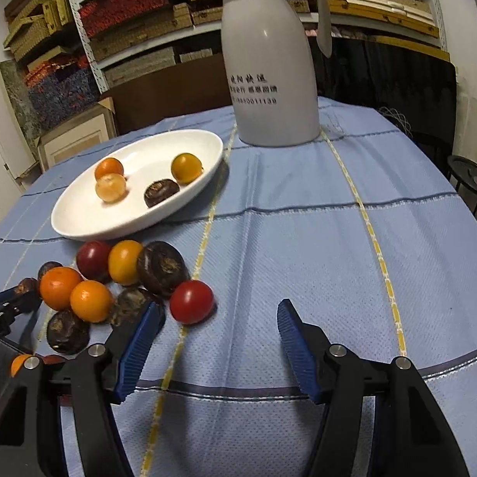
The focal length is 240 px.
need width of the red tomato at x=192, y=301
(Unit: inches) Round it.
1 inch
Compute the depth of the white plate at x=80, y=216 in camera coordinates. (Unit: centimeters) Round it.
30 centimeters
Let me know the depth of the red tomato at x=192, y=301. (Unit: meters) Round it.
0.15 meters
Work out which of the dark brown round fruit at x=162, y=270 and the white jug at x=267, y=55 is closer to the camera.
the dark brown round fruit
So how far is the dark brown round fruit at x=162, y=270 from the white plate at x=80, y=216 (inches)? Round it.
8 inches
